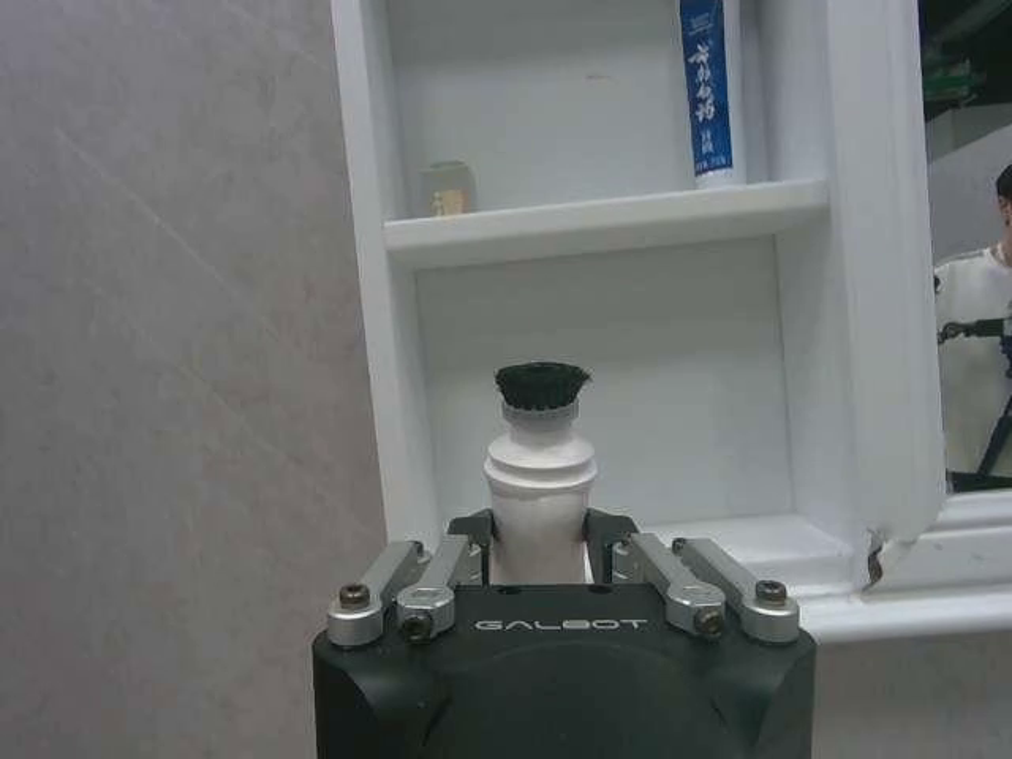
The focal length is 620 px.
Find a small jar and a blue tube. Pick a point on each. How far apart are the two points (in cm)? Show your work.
Small jar: pixel (448, 188), depth ≈ 39.6 cm
Blue tube: pixel (709, 87), depth ≈ 40.9 cm
Gap across the image ≈ 18.7 cm
Depth gap = 40.9 - 39.6 = 1.3 cm
Distance = √(gap across the image² + depth gap²) = √(18.7² + 1.3²) = 18.7 cm
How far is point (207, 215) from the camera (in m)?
0.468
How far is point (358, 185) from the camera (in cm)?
35.9
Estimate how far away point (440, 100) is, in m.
0.446
